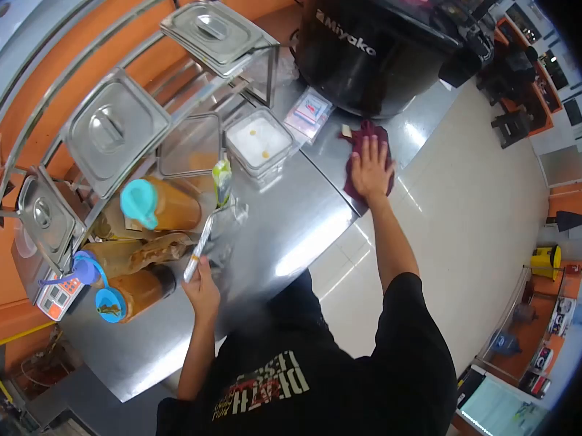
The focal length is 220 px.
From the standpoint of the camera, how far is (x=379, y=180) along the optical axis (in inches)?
19.83

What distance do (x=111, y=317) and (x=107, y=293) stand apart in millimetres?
42

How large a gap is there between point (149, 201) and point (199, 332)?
253 mm

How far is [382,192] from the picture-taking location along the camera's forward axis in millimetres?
485

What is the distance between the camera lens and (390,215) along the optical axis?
1.471 feet

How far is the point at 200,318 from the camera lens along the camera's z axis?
35.4 centimetres

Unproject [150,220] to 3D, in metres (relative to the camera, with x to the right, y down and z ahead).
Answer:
(-0.194, 0.004, 0.268)

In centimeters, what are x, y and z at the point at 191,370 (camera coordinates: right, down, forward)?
(-17.8, 28.8, 31.5)

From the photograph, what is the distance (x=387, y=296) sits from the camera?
349 mm

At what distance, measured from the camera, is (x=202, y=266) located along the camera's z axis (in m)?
0.365

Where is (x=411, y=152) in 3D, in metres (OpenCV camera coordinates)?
(0.356, -0.188, 0.567)

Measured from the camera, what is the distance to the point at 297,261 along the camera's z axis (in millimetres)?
1048

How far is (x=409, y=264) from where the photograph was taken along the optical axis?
0.375 meters

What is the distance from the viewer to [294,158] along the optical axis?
521 mm
